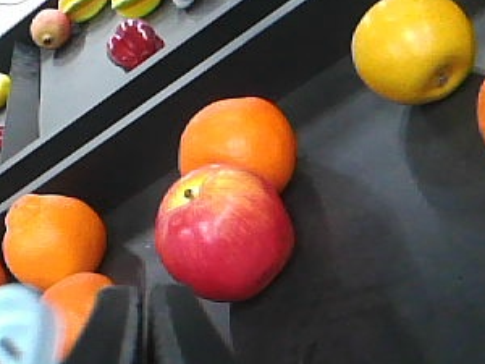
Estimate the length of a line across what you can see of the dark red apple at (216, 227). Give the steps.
True size ≈ 9.5 cm
Endpoints: (166, 192), (279, 271)
Apparent size = √((279 - 166)² + (271 - 192)²) = 138 px
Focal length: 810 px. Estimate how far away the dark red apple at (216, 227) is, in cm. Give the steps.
Depth = focal length × true size / apparent size = 810 × 9.5 / 138 = 55.8 cm
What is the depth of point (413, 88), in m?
0.57
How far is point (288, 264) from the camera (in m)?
0.57
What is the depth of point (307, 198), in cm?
61.6
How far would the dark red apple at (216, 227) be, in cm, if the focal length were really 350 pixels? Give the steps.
Depth = focal length × true size / apparent size = 350 × 9.5 / 138 = 24.1 cm
